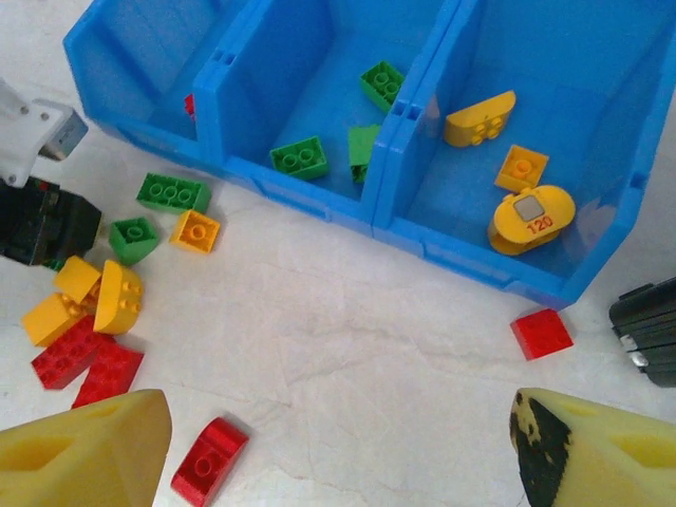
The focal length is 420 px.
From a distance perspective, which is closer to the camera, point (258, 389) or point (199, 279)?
point (258, 389)

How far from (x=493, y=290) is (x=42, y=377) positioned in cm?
39.4

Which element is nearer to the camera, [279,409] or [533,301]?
[533,301]

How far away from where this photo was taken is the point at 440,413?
32.2 cm

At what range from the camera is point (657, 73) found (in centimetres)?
27.9

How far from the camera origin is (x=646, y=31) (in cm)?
31.8

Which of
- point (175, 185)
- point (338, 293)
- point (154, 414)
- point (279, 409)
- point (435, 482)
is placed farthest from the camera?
point (175, 185)

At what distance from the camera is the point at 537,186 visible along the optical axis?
14.44 inches

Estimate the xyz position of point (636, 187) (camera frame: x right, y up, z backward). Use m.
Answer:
(0.184, 0.041, -0.249)

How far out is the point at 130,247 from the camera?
0.381 metres

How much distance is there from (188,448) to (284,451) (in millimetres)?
81

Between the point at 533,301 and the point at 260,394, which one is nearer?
the point at 533,301

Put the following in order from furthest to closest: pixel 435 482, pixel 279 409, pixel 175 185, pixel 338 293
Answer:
pixel 175 185 → pixel 338 293 → pixel 279 409 → pixel 435 482

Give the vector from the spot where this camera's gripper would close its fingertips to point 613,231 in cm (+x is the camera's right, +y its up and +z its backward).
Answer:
(16.5, 4.9, -15.2)

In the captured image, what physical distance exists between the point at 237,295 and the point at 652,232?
0.359 metres

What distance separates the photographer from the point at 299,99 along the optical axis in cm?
42.9

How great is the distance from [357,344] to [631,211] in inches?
8.38

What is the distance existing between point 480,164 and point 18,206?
39.2cm

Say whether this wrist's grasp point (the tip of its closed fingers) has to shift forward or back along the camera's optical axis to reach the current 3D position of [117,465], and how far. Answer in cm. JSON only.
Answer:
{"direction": "back", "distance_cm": 1.9}

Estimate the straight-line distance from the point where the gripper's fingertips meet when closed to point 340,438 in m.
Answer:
0.258

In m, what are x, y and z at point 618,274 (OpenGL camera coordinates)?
(0.233, -0.016, -0.336)

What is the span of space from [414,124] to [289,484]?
284 millimetres

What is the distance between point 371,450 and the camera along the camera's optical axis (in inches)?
12.60

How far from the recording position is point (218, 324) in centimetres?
37.1

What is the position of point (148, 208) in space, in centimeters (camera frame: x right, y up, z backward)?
(-18.8, 4.7, -42.1)

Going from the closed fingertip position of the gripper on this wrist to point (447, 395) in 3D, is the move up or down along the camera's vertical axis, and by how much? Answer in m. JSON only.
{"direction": "down", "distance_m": 0.076}

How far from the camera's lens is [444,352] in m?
0.336
